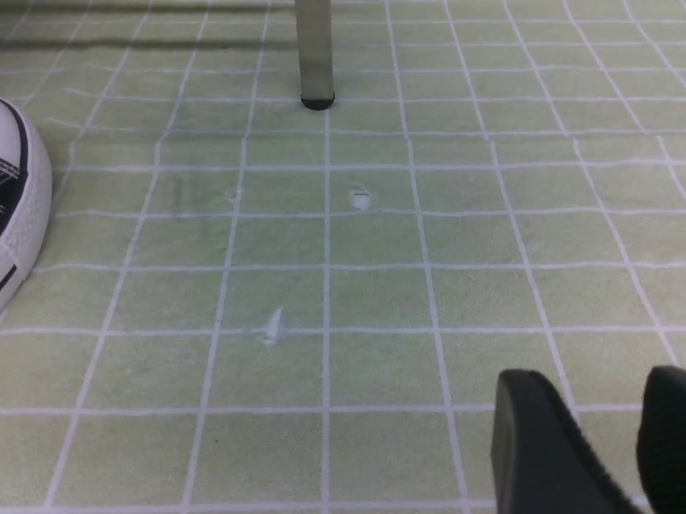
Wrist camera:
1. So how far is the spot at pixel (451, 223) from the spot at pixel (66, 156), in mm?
Estimated: 238 mm.
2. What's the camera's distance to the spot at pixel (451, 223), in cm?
The depth is 33.7 cm.
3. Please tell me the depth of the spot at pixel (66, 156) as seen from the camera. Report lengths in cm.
The spot at pixel (66, 156) sits about 39.9 cm away.
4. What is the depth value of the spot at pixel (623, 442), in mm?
The spot at pixel (623, 442) sits about 240 mm away.
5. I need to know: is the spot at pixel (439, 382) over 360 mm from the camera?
no
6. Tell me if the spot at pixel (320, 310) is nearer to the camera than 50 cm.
yes
